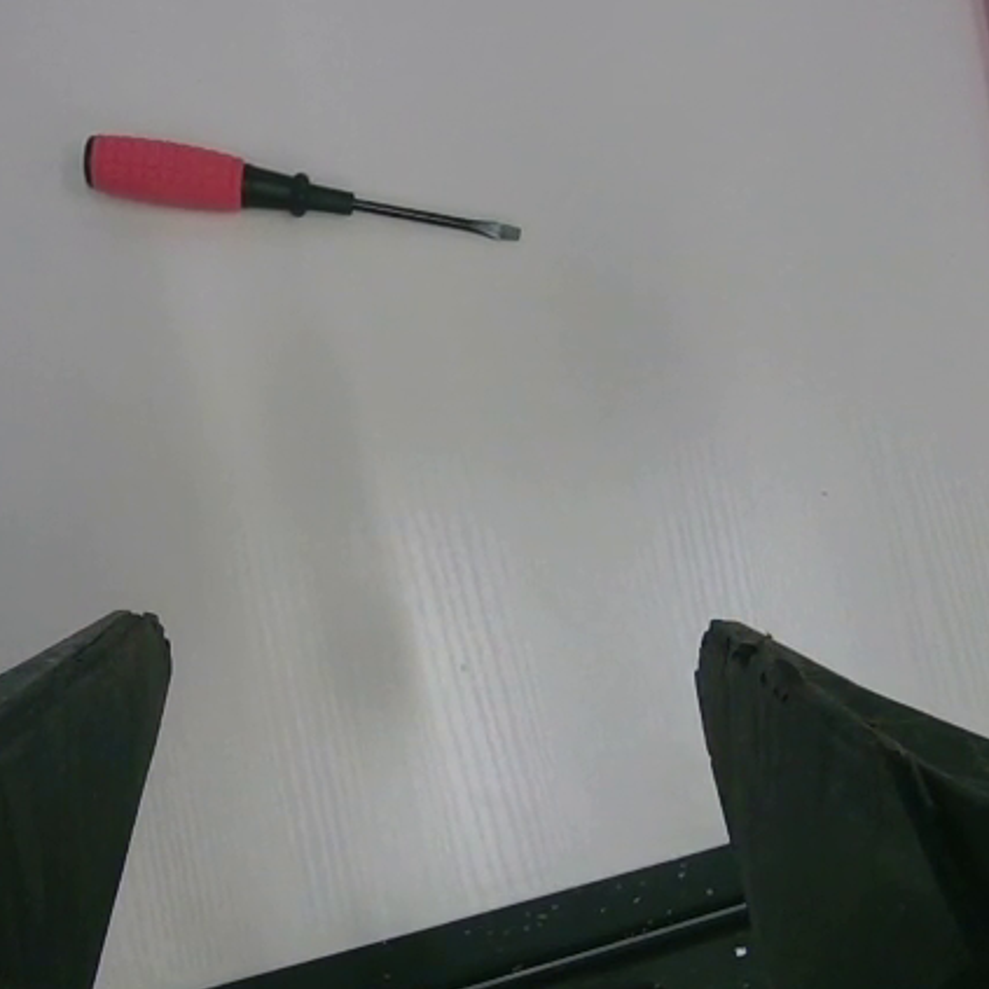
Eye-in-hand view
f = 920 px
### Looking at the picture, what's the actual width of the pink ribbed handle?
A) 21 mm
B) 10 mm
A

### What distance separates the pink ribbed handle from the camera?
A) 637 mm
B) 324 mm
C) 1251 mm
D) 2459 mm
B

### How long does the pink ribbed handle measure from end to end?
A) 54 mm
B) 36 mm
A

